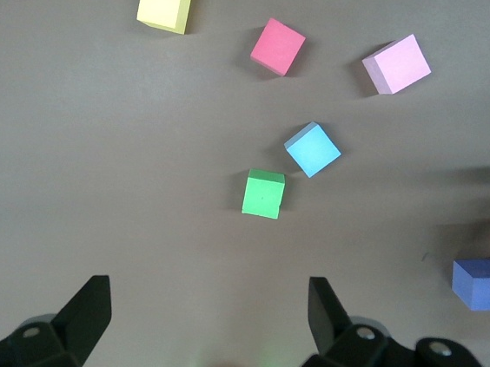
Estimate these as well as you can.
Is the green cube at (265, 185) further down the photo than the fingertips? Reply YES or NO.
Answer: NO.
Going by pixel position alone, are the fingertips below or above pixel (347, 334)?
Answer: In the photo, the fingertips are above pixel (347, 334).
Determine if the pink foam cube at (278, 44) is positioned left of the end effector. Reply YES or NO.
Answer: NO
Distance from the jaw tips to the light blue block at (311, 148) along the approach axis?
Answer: Still 36.1 cm.
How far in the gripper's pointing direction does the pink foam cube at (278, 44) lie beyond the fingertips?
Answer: 34.5 cm.
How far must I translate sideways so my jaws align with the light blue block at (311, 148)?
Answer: It comes to 13.4 cm to the right.
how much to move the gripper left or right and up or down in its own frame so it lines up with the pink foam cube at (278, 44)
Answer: The gripper should go 8.0 cm to the right and 21.5 cm up.
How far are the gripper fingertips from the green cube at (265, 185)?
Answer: 38.0 cm.
